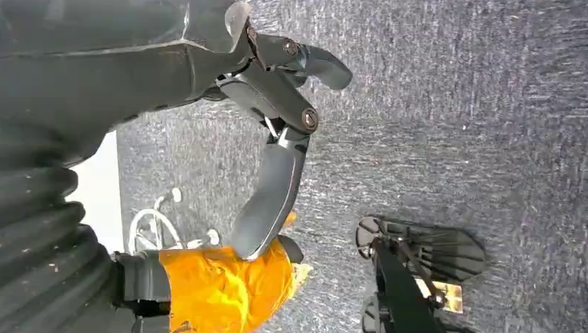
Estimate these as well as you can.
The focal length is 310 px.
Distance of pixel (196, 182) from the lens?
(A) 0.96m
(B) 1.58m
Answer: A
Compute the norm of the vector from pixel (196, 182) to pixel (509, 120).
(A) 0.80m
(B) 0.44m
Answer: A
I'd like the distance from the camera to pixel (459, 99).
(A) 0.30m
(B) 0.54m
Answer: B
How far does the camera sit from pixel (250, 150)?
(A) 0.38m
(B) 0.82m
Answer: B
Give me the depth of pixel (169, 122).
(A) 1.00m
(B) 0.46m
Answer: A
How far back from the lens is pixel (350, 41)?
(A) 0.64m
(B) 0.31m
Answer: A
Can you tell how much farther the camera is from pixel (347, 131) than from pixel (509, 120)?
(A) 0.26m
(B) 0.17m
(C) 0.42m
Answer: B
